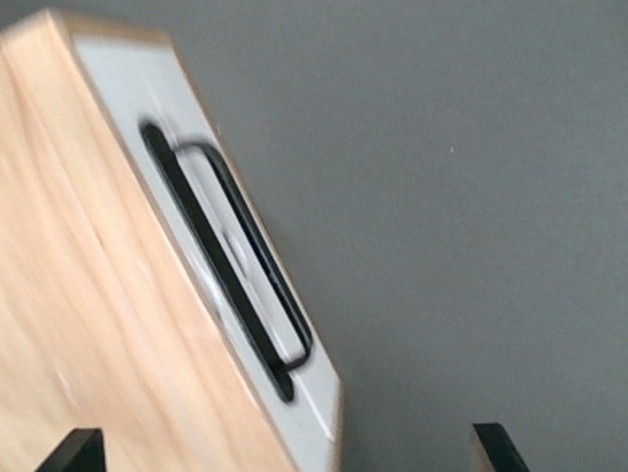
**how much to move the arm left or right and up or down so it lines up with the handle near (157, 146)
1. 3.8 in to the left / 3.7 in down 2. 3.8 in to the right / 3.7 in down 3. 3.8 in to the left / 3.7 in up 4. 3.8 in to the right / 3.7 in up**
3

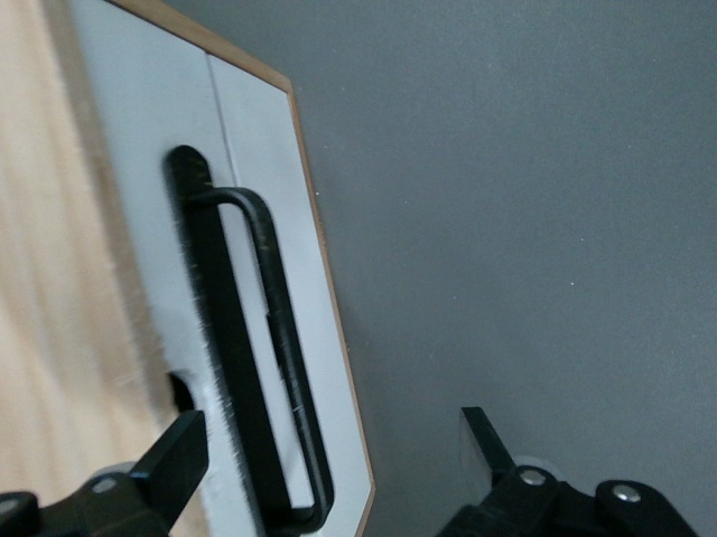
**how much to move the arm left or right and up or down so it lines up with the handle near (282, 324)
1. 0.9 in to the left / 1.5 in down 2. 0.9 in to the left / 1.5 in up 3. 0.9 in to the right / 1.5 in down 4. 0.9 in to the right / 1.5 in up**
2

